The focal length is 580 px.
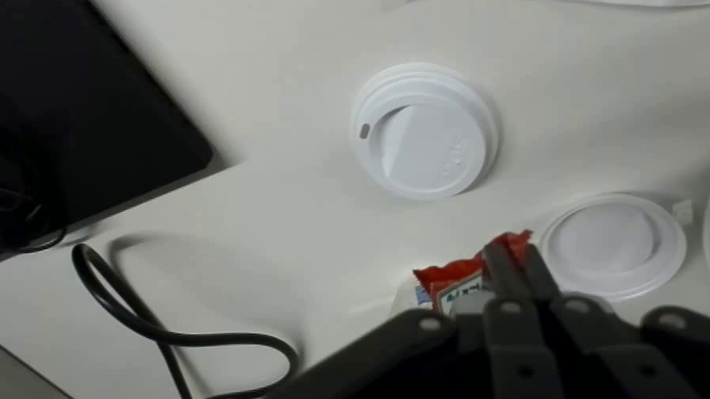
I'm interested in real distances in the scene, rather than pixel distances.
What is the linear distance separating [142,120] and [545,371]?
335 mm

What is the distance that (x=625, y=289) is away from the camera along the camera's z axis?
0.382 metres

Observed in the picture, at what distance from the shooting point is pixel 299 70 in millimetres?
342

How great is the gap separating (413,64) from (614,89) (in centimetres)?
11.1

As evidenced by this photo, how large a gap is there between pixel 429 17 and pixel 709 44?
0.474 ft

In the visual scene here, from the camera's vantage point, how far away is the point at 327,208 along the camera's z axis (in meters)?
0.405

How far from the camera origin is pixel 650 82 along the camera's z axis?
30.3cm

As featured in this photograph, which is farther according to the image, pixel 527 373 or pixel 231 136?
pixel 231 136

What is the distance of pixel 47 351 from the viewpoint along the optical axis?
582mm

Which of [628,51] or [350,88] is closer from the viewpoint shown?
[628,51]

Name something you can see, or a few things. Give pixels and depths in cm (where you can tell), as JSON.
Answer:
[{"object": "small brown sachet", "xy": [450, 274]}, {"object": "coffee lid", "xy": [425, 132], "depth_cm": 33.3}]

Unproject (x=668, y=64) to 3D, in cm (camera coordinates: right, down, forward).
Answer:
(16.6, -7.2, 29.5)

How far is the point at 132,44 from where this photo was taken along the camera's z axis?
354 mm

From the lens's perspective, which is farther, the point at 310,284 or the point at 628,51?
the point at 310,284

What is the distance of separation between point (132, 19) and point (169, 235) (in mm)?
169

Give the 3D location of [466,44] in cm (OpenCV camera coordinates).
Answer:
(6.1, -8.4, 31.2)

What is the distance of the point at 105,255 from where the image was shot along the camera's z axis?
18.85 inches

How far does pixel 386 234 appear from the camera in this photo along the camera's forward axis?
0.409 meters
